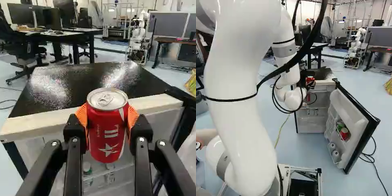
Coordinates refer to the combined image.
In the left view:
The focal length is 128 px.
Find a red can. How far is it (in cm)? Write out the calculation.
Position in the image: (107, 141)
Edge pixels: (108, 88), (108, 162)
Size in the image = 162 - 88 = 74 px
Real size ≈ 10.8 cm
Distance = focal length * real size / size in the image = 128 * 10.8 / 74 = 18.7 cm
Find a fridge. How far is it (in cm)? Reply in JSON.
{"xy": [79, 82], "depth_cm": 44.2}
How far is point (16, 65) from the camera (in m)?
2.816
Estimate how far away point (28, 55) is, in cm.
182.7
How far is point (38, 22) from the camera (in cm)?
244.1
